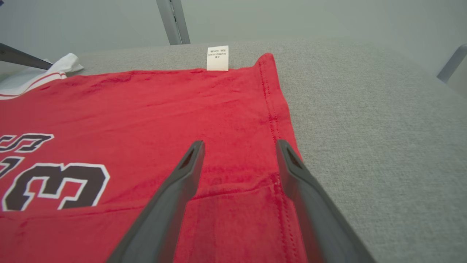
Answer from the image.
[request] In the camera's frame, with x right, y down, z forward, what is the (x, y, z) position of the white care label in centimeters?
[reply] (-1.9, -9.0, 21.9)
